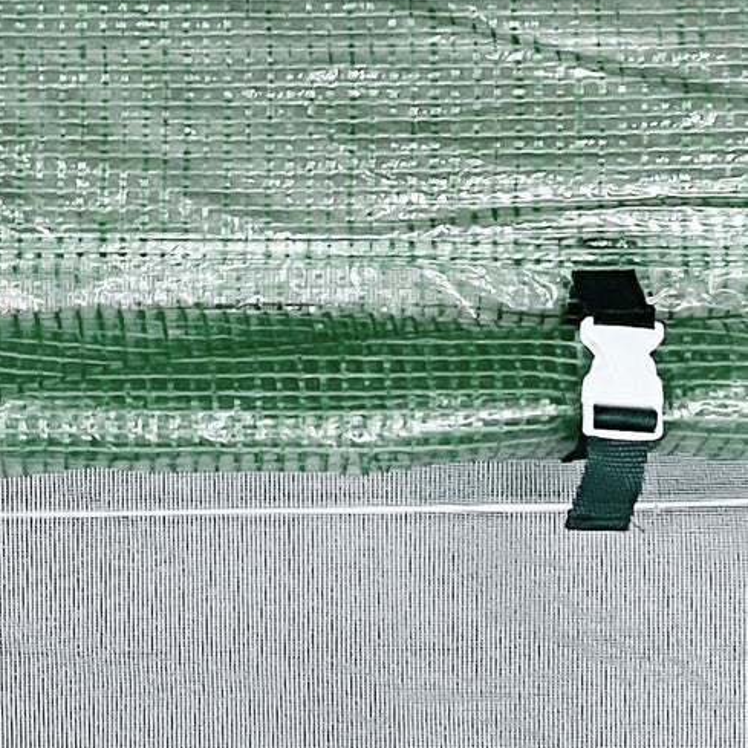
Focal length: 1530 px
Seen from the camera, the white plastic buckle at <621, 377> lies at a depth of 63.6 centimeters.
The surface at <416, 370> has a depth from the camera of 64.3 centimeters.
As far as I can tell, the surface at <127, 299> is 65.5 centimeters from the camera.
The surface at <536, 181> appears at a camera distance of 65.1 centimeters.
